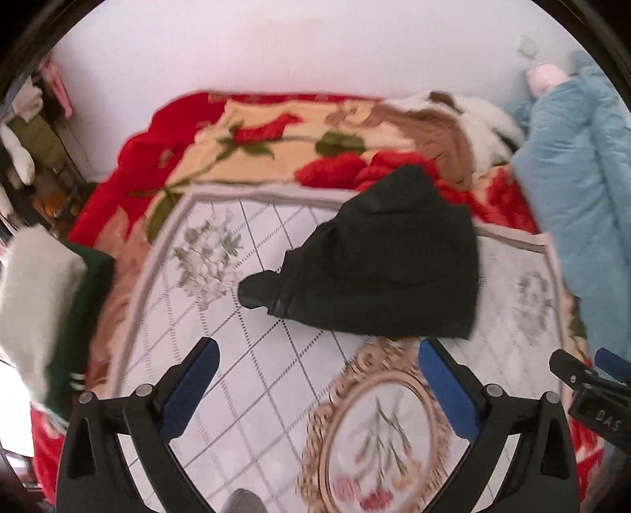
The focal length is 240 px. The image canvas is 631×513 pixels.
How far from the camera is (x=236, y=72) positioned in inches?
27.22

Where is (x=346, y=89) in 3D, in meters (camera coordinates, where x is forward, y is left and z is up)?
(0.729, -0.116, 0.676)

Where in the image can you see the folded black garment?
[389, 272]

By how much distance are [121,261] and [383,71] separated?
968 millimetres

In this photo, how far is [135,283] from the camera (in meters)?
0.306

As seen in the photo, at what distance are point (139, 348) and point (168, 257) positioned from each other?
149 millimetres

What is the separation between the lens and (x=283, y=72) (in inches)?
27.17

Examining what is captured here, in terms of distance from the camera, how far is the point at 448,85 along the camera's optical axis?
0.610 m

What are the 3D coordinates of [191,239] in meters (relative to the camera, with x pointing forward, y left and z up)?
(0.350, 0.201, 0.045)

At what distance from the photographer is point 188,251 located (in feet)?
1.112

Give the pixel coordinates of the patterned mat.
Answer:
[275, 379]

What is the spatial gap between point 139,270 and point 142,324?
0.317ft

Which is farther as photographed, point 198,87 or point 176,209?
point 198,87

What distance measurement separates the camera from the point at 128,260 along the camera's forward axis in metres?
0.325

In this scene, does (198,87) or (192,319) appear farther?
(198,87)

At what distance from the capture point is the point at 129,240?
1.140ft

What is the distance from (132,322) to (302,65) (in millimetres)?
942

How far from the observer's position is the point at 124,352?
251 mm

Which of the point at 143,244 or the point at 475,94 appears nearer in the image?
the point at 143,244
